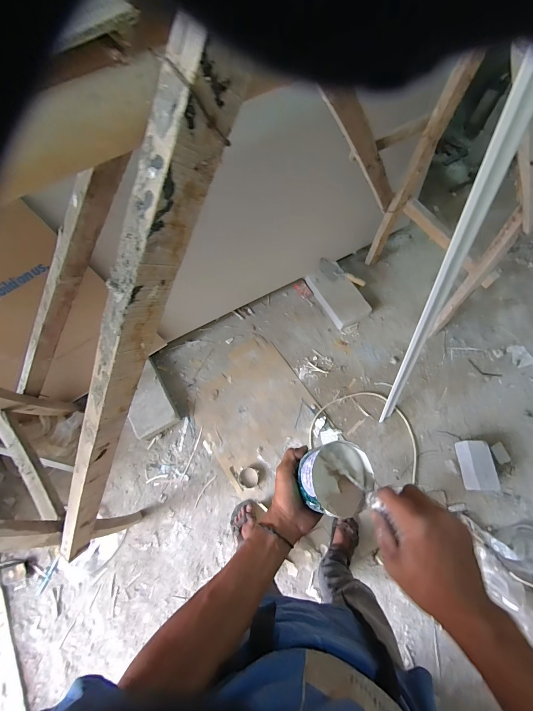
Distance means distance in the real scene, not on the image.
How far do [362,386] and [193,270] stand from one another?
40.64 inches

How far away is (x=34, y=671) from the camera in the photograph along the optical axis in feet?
3.557

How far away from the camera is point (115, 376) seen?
0.417 meters

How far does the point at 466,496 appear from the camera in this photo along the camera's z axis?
1.322 meters

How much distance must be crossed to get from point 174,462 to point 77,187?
116.4 centimetres

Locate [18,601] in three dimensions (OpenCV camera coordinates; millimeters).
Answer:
(-981, 976, 1160)

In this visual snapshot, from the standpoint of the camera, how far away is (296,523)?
1.445 ft

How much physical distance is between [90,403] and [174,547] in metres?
1.100

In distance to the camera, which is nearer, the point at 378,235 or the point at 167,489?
the point at 167,489

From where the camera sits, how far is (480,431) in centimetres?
143.5

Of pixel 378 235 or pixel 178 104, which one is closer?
pixel 178 104

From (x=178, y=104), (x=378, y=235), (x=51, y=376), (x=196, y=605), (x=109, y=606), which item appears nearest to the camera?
(x=178, y=104)

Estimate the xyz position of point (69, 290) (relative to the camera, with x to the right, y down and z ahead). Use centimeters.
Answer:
(-50.7, -16.5, 75.2)

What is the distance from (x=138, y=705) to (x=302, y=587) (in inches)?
44.20

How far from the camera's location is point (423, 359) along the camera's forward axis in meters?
1.582

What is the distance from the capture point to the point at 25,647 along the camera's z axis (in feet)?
3.660

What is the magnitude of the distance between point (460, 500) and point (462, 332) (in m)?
0.866

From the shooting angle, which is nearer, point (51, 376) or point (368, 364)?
point (51, 376)

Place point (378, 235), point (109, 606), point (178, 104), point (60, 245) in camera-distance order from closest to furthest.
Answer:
1. point (178, 104)
2. point (60, 245)
3. point (109, 606)
4. point (378, 235)

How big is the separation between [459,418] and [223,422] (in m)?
1.180

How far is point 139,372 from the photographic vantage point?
45.2 cm

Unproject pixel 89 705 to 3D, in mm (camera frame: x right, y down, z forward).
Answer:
(-170, 335, 280)

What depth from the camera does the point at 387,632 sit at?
623 mm
